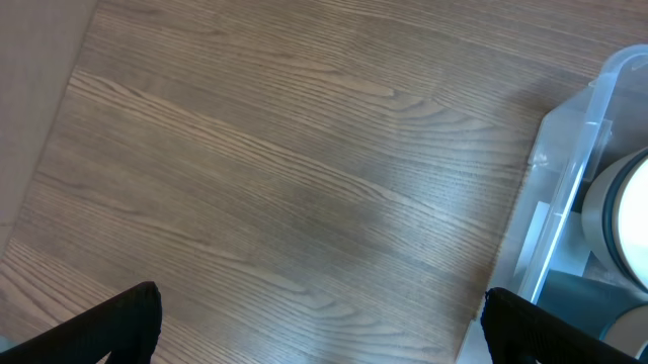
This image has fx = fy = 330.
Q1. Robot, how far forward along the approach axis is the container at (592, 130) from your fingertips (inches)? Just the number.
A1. 7.5

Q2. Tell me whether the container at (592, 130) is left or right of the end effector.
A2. right

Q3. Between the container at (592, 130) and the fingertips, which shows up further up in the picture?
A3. the container at (592, 130)

